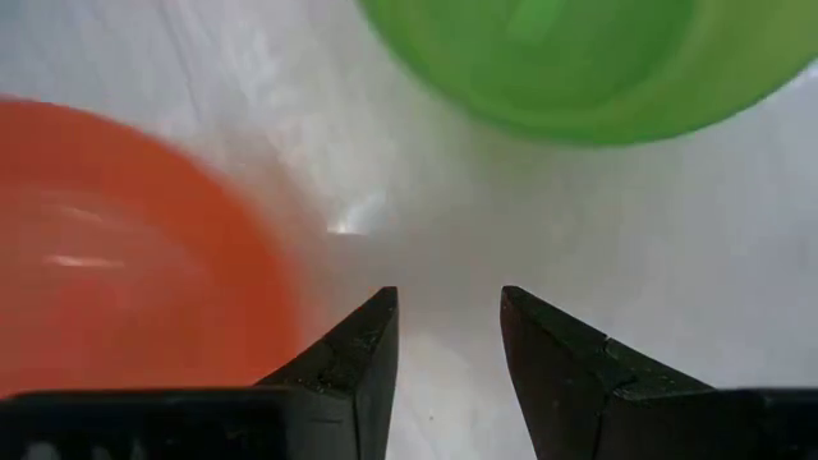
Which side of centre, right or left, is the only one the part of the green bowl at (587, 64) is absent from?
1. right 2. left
2.
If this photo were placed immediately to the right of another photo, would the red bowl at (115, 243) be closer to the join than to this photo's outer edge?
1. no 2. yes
2.
